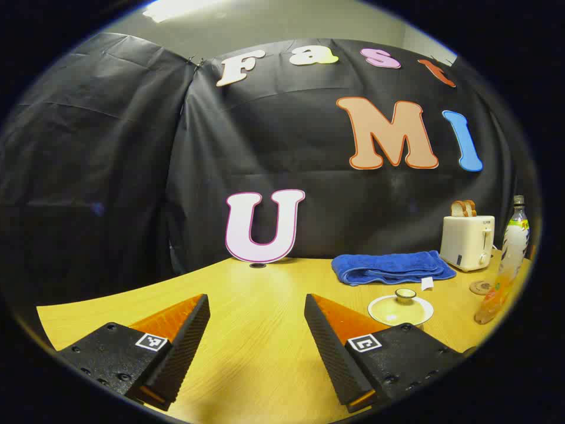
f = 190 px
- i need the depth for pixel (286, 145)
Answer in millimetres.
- Around 679 millimetres
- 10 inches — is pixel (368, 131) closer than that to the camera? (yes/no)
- No
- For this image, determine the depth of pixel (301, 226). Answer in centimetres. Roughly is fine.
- Around 71 centimetres
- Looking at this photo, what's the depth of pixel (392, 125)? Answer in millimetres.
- Around 534 millimetres
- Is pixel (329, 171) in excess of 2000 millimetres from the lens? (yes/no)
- No
